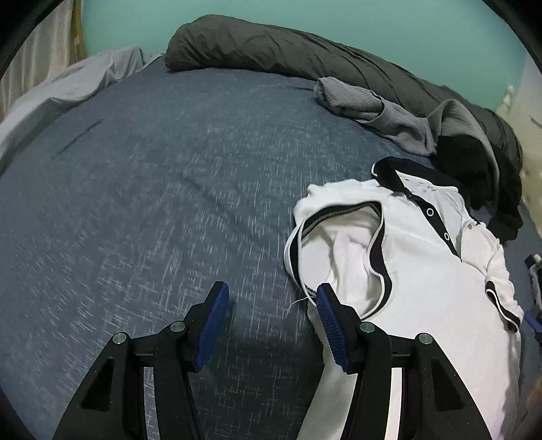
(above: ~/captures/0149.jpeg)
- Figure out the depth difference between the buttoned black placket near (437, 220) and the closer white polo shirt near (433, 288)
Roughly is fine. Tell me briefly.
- Around 6 centimeters, I think.
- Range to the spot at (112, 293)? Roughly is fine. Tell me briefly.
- It's 13 centimeters away.
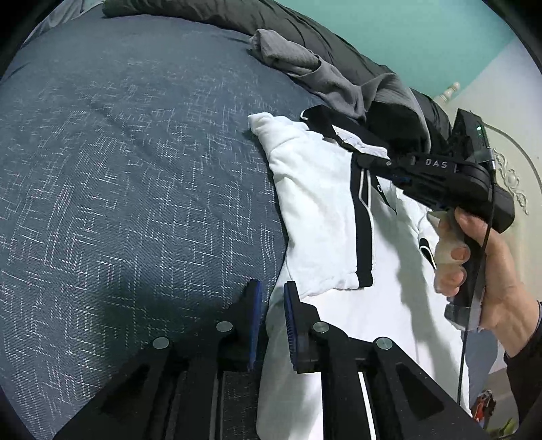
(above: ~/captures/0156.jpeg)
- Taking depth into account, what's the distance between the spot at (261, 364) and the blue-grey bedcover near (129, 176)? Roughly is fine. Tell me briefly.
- Straight line: 13 centimeters.
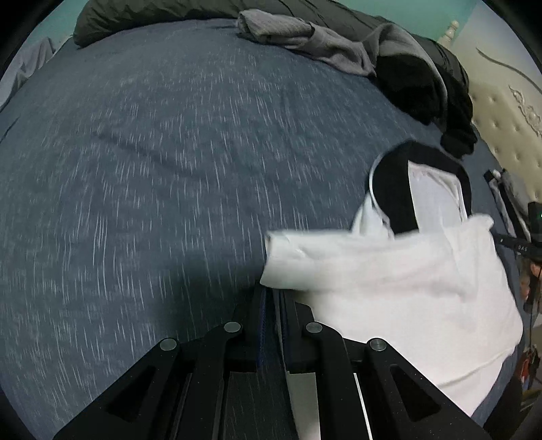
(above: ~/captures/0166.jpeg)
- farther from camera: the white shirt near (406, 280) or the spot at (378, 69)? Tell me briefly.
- The spot at (378, 69) sits farther back.
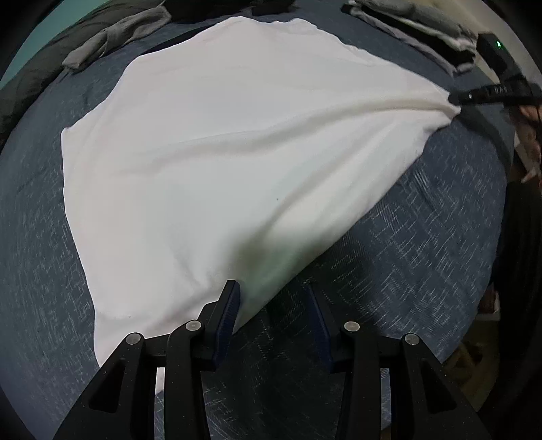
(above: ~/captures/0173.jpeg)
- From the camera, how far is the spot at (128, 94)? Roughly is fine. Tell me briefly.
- About 20 centimeters.
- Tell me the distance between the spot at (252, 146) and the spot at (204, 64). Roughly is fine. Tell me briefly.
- Just about 18 centimeters.
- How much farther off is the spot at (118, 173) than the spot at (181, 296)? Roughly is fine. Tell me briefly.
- About 3 centimeters further away.
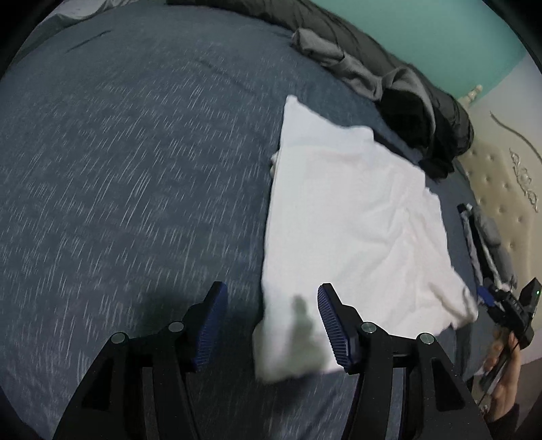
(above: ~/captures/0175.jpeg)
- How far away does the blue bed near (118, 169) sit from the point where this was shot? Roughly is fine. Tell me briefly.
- Maybe 13 centimeters.
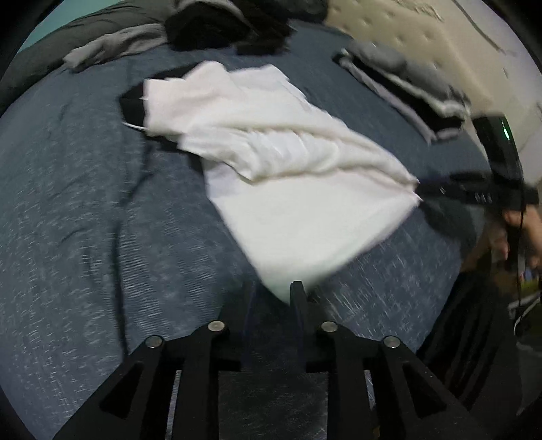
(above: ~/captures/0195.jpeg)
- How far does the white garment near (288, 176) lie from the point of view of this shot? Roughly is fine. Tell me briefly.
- About 19 centimeters from the camera.
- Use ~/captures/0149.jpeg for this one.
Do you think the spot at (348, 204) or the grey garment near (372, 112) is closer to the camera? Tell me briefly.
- The nearer one is the spot at (348, 204).
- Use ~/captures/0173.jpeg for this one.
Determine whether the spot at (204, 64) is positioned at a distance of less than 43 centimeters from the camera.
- yes
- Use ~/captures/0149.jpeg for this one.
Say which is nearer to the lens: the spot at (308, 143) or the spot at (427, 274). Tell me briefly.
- The spot at (427, 274) is closer to the camera.
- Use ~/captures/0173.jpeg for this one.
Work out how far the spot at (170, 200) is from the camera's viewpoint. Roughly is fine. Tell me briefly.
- Maybe 15 centimeters.
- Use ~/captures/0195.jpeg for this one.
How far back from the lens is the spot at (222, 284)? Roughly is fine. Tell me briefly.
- It's roughly 16 centimeters from the lens.
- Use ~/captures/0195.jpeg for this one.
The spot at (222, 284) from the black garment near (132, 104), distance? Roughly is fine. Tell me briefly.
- Around 23 centimeters.
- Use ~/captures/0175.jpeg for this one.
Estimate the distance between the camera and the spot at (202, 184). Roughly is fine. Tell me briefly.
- Estimated at 17 centimeters.
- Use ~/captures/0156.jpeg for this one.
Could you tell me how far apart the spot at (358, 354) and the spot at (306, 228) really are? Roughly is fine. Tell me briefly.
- ~9 centimeters
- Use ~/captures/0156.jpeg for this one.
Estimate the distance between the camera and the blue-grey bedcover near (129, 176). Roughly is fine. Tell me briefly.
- 10 centimeters from the camera.
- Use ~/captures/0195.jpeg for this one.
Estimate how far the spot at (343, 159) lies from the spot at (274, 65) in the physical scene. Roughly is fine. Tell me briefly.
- 32 centimeters
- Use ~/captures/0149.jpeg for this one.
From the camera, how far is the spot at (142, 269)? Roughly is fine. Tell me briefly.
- Somewhere near 15 centimeters.
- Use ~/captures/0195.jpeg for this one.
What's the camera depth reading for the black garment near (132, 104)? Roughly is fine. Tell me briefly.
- Maybe 18 centimeters.
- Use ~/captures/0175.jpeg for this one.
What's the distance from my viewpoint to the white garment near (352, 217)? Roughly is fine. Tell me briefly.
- I'd estimate 22 centimeters.
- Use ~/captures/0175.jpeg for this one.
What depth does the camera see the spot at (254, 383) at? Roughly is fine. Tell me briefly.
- Looks like 12 centimeters.
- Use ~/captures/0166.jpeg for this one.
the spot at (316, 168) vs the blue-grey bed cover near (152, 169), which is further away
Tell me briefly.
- The spot at (316, 168) is more distant.
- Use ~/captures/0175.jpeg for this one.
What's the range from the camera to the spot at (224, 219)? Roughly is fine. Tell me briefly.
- Estimated at 16 centimeters.
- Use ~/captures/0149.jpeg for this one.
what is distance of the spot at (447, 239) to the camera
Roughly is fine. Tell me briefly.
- The spot at (447, 239) sits about 21 centimeters away.
